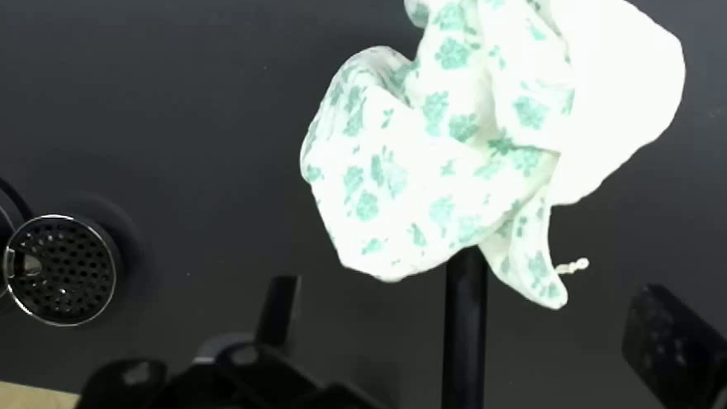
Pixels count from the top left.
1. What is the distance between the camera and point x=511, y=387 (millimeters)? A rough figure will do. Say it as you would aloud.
Five hundred twenty-three millimetres
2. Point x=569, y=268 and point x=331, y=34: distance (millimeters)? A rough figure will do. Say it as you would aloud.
Two hundred sixty-eight millimetres
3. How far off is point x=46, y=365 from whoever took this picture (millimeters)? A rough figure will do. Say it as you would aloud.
Five hundred sixteen millimetres
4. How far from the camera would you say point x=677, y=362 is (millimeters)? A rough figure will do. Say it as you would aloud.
One hundred thirty-six millimetres
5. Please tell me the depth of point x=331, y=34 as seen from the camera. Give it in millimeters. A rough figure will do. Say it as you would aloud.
Four hundred sixty-nine millimetres
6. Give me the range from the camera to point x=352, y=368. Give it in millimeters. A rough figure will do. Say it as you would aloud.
Five hundred seventeen millimetres
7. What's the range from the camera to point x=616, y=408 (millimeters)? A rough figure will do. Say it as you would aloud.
Five hundred twenty-seven millimetres
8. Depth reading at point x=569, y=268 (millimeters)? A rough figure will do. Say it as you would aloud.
Five hundred millimetres
